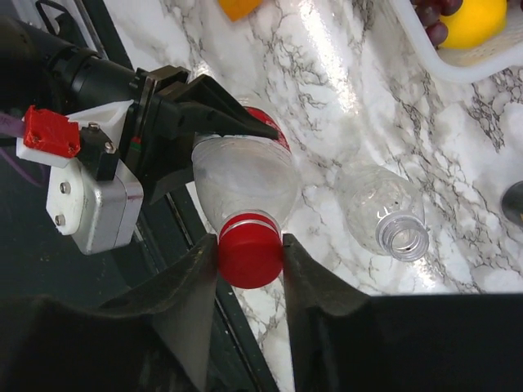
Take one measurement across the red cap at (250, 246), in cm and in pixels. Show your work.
Physical span ≈ 3.5 cm
Opposite edges: (250, 212), (250, 287)
Span in pixels = 287 - 212 = 75 px
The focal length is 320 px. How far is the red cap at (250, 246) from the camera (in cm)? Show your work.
Depth = focal length * physical span / span in pixels = 320 * 3.5 / 75 = 14.9 cm
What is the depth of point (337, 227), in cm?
42.0
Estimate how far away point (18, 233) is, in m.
0.529
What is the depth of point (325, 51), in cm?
38.6
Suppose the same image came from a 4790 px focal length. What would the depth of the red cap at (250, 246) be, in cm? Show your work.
Depth = focal length * physical span / span in pixels = 4790 * 3.5 / 75 = 223.5 cm
